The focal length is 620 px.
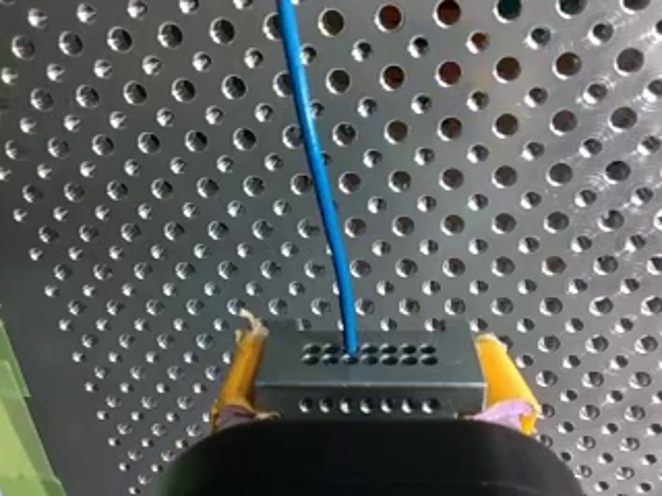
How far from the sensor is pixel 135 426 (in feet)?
1.129

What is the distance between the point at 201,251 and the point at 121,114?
66 mm

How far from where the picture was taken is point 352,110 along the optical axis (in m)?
0.235

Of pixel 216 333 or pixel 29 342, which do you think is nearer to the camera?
pixel 216 333

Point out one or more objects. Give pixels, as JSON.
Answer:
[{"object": "dark connector block", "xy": [369, 366]}, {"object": "blue cable", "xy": [319, 174]}]

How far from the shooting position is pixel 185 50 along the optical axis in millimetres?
236

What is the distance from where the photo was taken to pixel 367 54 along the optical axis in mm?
228

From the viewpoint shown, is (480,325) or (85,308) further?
(85,308)

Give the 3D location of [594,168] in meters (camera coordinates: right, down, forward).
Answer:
(0.099, -0.030, 0.230)

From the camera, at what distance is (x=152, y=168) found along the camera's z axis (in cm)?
26.3

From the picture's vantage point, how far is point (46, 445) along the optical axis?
1.200 feet

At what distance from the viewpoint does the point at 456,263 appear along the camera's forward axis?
0.263m

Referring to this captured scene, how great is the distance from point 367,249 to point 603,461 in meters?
0.163

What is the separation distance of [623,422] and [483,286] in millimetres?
99

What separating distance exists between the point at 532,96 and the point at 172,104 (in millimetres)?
136

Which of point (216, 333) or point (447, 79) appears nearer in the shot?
point (447, 79)

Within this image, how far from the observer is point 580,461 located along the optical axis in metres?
0.302

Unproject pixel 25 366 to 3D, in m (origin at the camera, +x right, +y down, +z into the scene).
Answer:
(-0.160, 0.063, 0.335)
